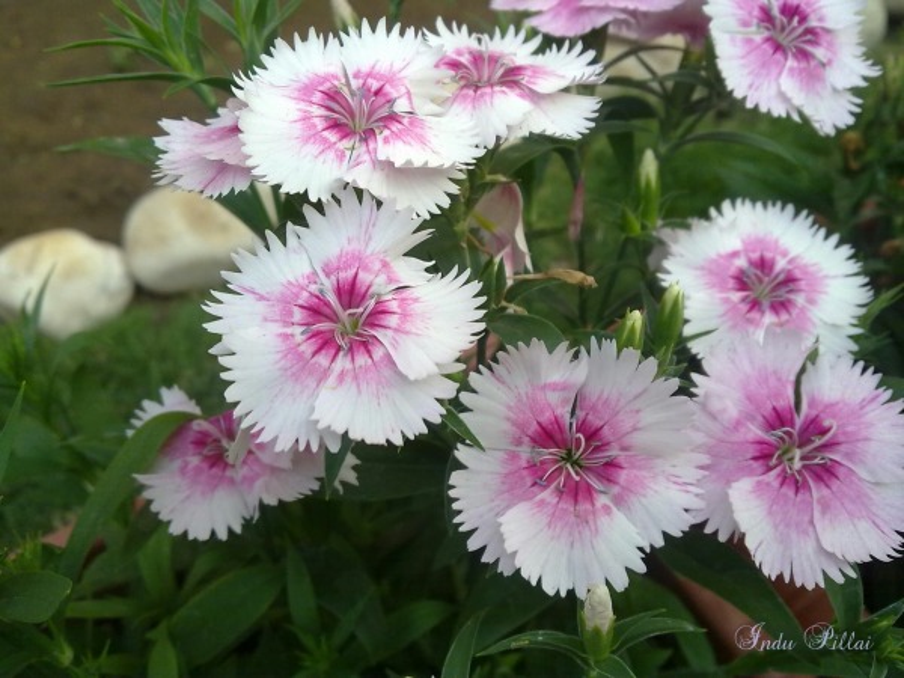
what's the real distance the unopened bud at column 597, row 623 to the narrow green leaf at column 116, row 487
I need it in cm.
About 9cm

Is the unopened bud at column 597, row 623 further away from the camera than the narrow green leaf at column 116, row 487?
No

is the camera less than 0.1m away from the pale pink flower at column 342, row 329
No

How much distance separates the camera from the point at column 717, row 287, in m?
About 0.23m

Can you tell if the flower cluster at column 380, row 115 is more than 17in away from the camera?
No

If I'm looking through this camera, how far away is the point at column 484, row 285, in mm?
About 202mm

